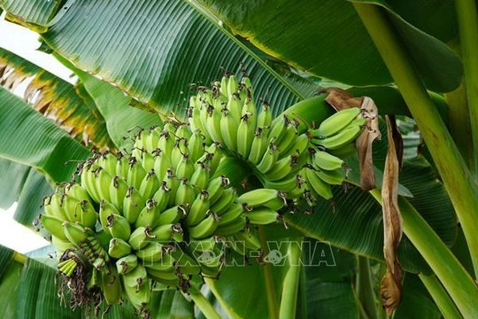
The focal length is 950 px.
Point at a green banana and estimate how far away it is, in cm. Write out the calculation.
Pixel: (339, 138)
Edge pixels: (317, 144), (362, 129)
Span in pixels = sqrt((362 - 317)^2 + (144 - 129)^2) = 47 px
Physical span ≈ 10.0 cm
Distance = focal length * physical span / span in pixels = 950 * 10.0 / 47 = 202.1 cm
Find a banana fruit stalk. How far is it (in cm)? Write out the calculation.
Pixel: (193, 192)
Edge pixels: (60, 256), (363, 110)
Span in pixels = sqrt((363 - 60)^2 + (256 - 110)^2) = 336 px
Physical span ≈ 67.1 cm
Distance = focal length * physical span / span in pixels = 950 * 67.1 / 336 = 189.7 cm
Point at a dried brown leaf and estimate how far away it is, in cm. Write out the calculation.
Pixel: (367, 143)
Edge pixels: (366, 190), (370, 98)
Span in pixels = sqrt((370 - 366)^2 + (190 - 98)^2) = 92 px
Physical span ≈ 19.3 cm
Distance = focal length * physical span / span in pixels = 950 * 19.3 / 92 = 199.3 cm
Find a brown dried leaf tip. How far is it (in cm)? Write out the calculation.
Pixel: (391, 222)
Edge pixels: (391, 116), (391, 315)
Span in pixels = 315 - 116 = 199 px
Physical span ≈ 43.2 cm
Distance = focal length * physical span / span in pixels = 950 * 43.2 / 199 = 206.2 cm
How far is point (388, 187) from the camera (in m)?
2.078
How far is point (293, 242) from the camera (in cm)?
279.2
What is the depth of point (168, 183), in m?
1.845
